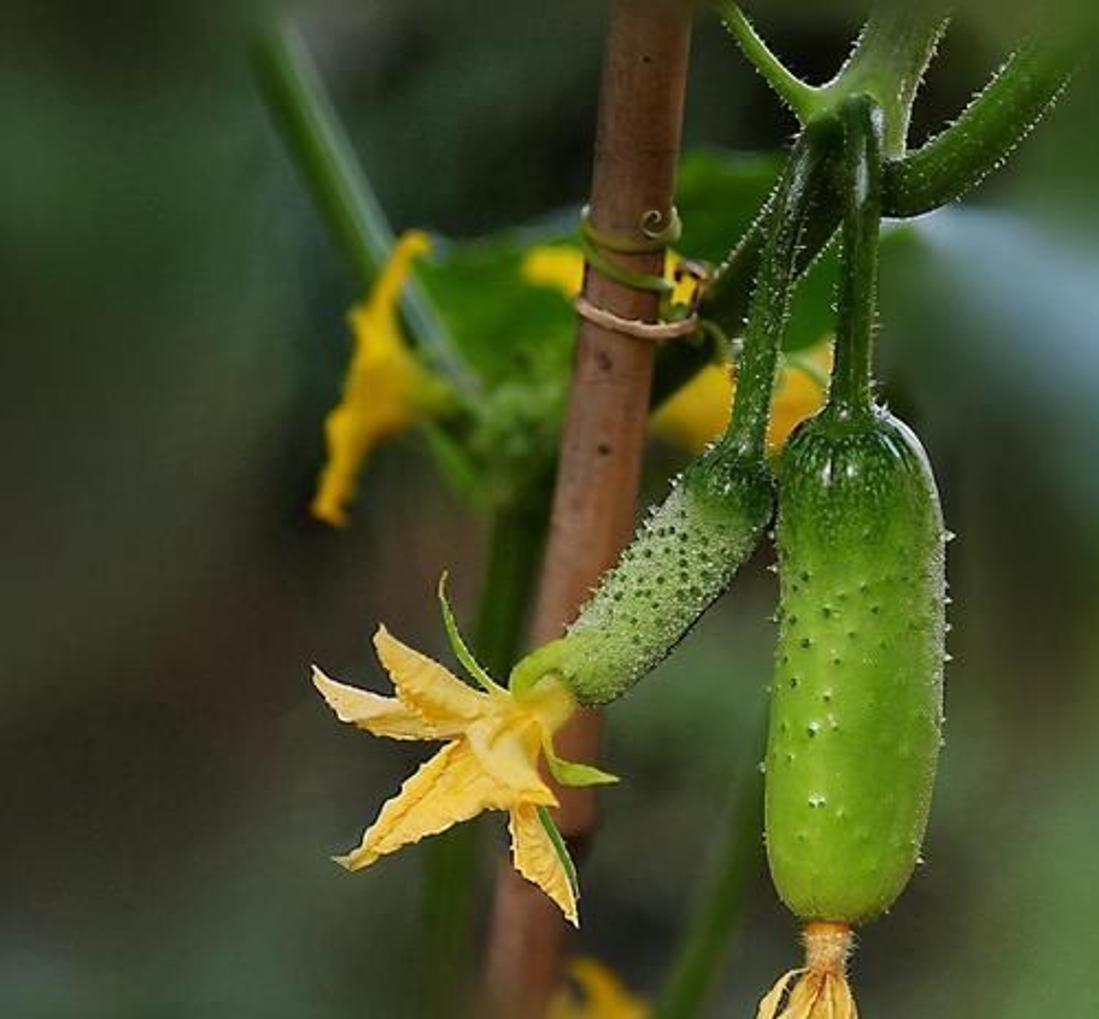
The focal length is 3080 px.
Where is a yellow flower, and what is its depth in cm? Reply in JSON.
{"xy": [467, 756], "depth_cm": 33.3}
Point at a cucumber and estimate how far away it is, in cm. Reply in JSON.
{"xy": [700, 495], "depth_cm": 33.4}
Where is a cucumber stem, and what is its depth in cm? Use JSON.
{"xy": [776, 288], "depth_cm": 33.2}
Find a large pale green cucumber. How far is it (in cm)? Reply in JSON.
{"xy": [853, 664], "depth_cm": 32.7}
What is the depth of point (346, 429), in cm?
48.9
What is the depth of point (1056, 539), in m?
0.463
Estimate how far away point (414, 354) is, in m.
0.484
